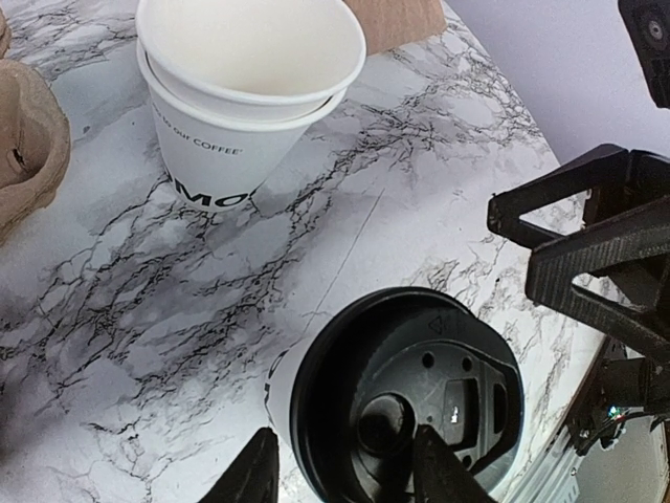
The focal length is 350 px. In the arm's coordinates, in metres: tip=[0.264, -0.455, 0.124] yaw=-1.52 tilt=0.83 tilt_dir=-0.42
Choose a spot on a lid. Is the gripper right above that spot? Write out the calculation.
Lid: at (403, 398)
Spot straight below the gripper: (344, 442)
Error right in the picture ≈ 0.015 m
Error up in the picture ≈ 0.012 m
Picture right, in the arm's axes = (cos(yaw), sin(yaw)) = (cos(-1.52), sin(-1.52)) = (0.051, -0.999)
Picture up, in the arm's axes = (-sin(yaw), cos(yaw)) = (0.999, 0.051)
Move = error right * picture right + error up * picture up = 0.015 * (0.051, -0.999) + 0.012 * (0.999, 0.051) = (0.013, -0.014) m
Target = tip + move = (0.264, -0.455) + (0.013, -0.014) = (0.277, -0.469) m
Length of the move = sqrt(0.013^2 + (-0.014)^2) = 0.019 m
Lined up (within 0.02 m)? 0.019 < 0.02, so yes
